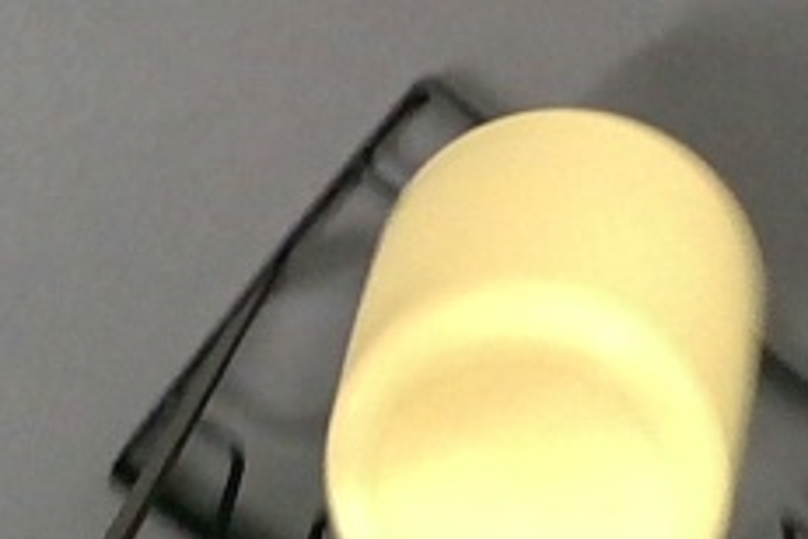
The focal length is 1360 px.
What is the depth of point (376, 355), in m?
0.196
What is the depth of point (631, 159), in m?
0.236
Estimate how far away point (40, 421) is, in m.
0.354
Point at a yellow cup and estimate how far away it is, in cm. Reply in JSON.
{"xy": [554, 348], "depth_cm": 19.0}
